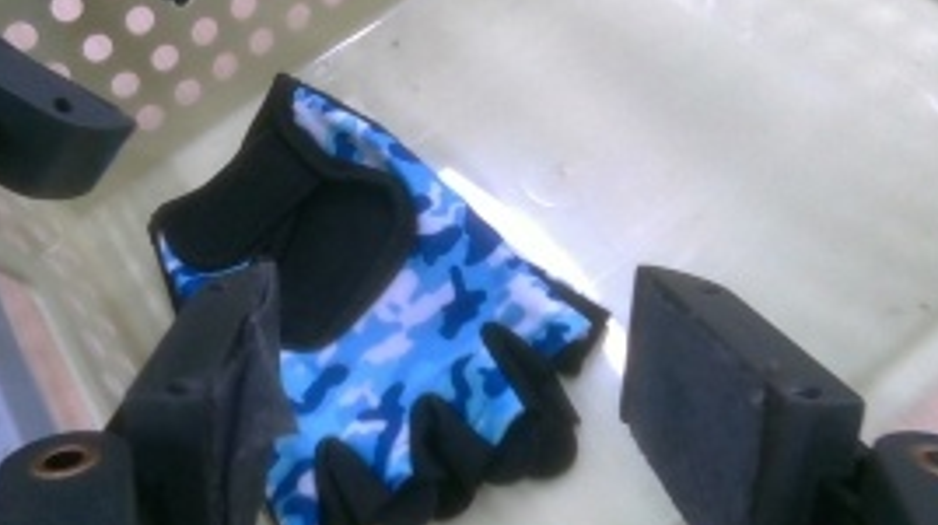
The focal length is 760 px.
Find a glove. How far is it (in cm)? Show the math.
Pixel: (432, 330)
Edges: (172, 204), (511, 482)
Size in pixels = √((511 - 172)² + (482 - 204)²) = 438 px
Actual size ≈ 11.8 cm
Depth = focal length × actual size / size in pixels = 760 × 11.8 / 438 = 20.5 cm
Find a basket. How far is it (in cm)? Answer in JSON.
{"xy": [743, 64], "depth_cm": 23.1}
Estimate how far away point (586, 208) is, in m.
0.221
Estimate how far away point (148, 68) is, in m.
0.236
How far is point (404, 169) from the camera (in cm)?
19.7
